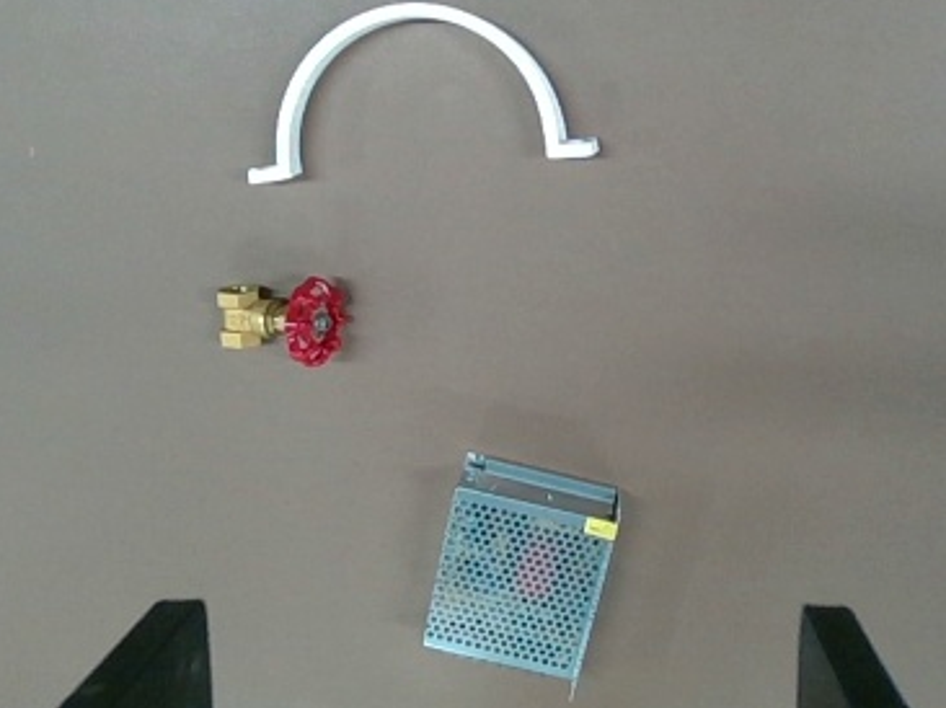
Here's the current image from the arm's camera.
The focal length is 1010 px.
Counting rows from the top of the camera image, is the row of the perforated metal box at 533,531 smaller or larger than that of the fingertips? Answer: Smaller
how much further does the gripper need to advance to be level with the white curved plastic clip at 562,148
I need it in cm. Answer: Roughly 39.9 cm
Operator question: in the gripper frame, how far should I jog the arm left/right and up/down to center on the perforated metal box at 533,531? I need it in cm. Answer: Left by 1.0 cm and down by 12.2 cm
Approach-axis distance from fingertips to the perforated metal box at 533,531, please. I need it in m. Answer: Roughly 0.421 m
